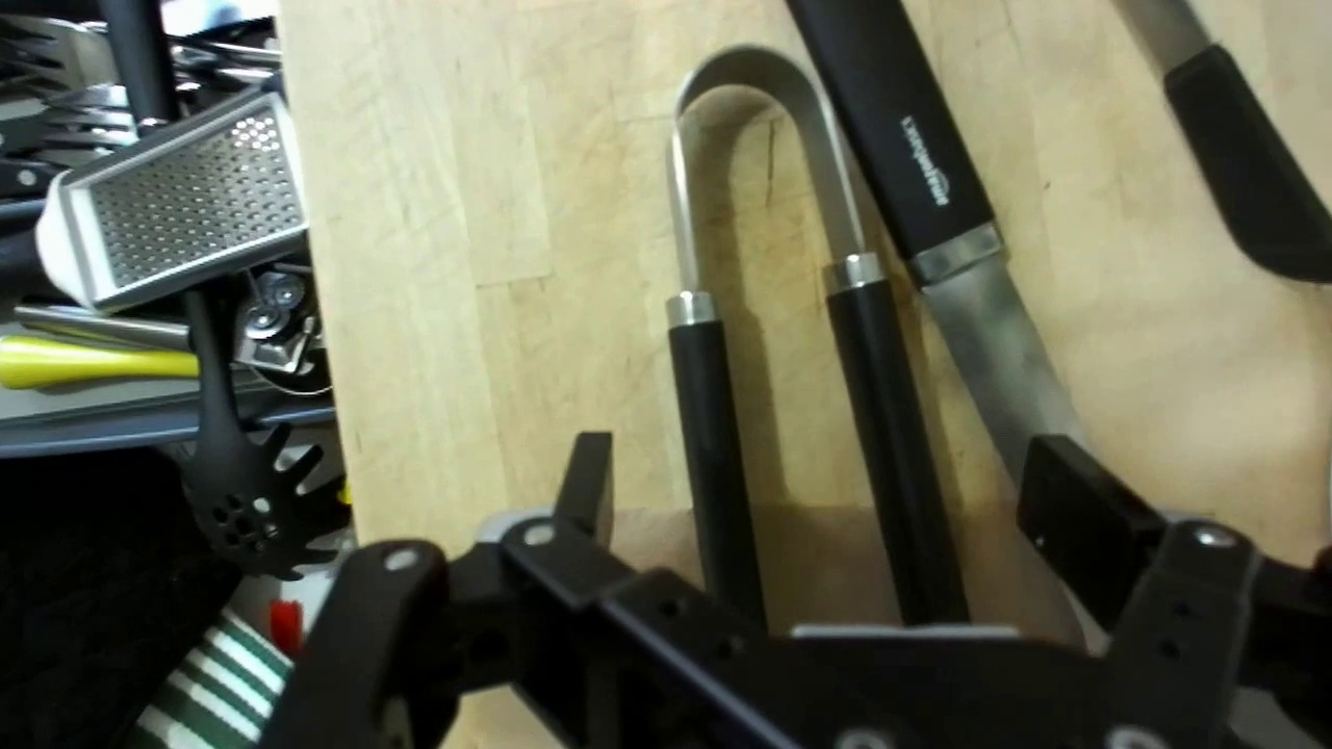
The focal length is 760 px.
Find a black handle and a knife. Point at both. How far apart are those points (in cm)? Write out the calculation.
Black handle: pixel (1274, 211), depth ~ 19.9 cm
Knife: pixel (857, 32), depth ~ 20.2 cm
Difference in the image plane ~ 11.8 cm
Depth difference = 20.2 - 19.9 = 0.3 cm
Total distance = sqrt(difference in the image plane**2 + depth difference**2) = sqrt(11.8**2 + 0.3**2) = 11.8 cm
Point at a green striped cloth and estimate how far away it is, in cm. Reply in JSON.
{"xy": [210, 708], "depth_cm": 37.0}
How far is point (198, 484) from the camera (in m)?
0.348
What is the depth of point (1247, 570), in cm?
10.7
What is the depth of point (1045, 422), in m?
0.210
